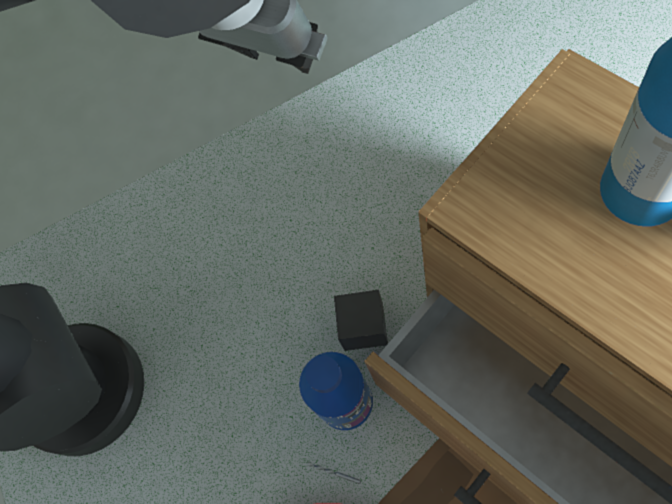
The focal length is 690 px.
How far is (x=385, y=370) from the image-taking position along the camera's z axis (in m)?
0.61

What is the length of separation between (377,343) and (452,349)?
78mm

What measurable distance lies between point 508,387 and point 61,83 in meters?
1.61

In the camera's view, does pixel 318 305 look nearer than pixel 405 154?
Yes

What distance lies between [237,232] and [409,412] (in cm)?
29.2

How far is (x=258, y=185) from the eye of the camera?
2.756 feet

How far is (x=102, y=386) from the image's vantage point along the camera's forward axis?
0.73 meters

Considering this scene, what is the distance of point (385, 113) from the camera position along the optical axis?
851 millimetres

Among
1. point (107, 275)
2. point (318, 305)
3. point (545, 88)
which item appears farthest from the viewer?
point (107, 275)

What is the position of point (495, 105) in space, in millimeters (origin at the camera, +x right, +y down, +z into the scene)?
(192, -176, 832)

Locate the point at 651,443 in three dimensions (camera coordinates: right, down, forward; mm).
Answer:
(242, 147, 529)

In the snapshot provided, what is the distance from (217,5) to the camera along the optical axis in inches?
13.58

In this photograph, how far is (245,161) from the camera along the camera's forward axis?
856 mm

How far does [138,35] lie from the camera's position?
1908 mm

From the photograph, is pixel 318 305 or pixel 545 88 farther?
pixel 318 305

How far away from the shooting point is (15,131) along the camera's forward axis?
72.67 inches

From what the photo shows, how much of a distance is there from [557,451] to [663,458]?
0.14 meters

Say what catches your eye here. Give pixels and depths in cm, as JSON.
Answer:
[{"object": "bottle", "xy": [336, 390], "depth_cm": 60.7}, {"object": "cube", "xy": [360, 320], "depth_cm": 70.7}]
